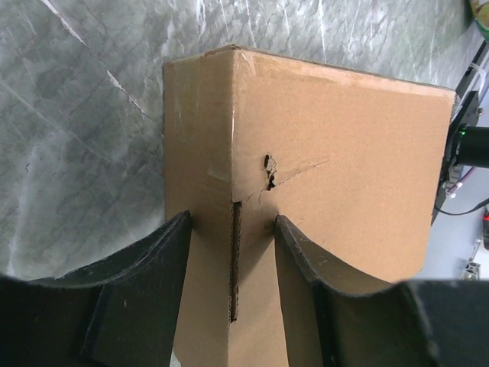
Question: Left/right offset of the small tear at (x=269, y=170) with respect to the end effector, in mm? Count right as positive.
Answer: +17

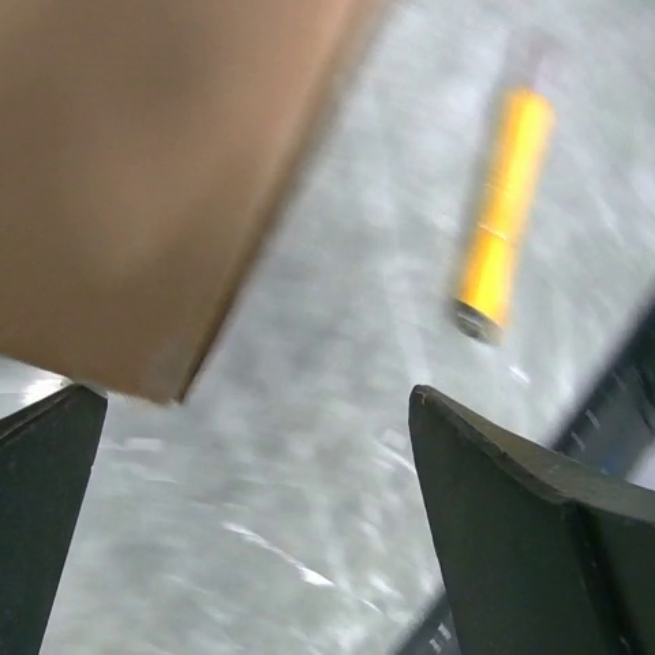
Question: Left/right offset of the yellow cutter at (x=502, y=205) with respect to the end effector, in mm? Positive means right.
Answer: +120

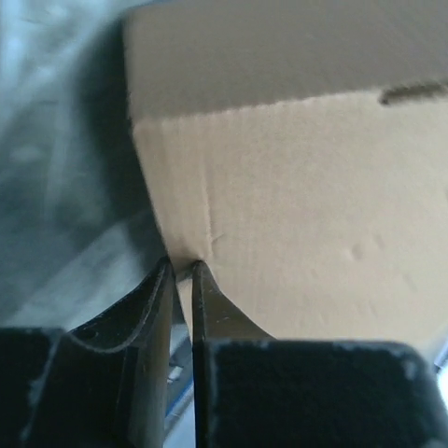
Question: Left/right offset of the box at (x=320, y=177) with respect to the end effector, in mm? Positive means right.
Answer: +47

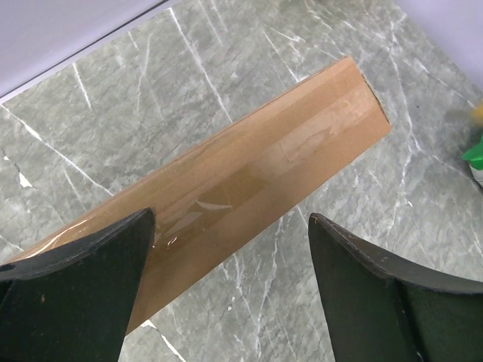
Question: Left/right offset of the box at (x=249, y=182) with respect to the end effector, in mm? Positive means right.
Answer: +11

